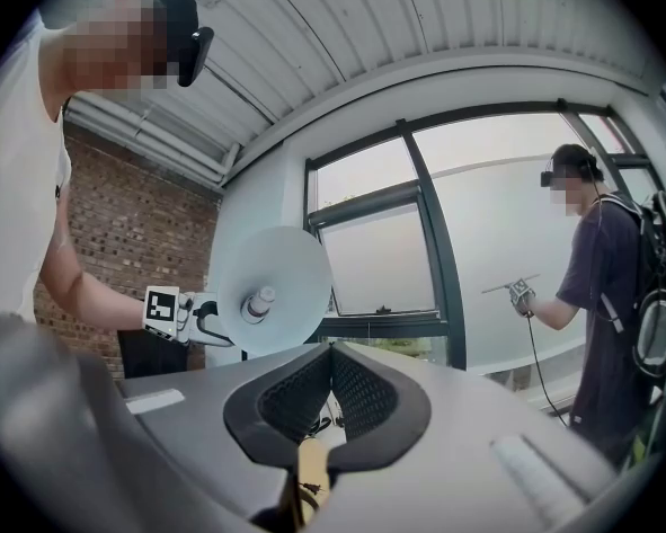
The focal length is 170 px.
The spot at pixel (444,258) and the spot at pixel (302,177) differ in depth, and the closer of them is the spot at pixel (444,258).
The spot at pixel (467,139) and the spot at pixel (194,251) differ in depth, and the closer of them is the spot at pixel (467,139).
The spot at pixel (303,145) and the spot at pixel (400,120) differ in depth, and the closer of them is the spot at pixel (400,120).
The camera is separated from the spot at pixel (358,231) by 4.2 feet.
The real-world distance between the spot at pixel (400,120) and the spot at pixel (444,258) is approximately 3.9 feet.
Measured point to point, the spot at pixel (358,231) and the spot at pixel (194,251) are 5.5 feet apart.
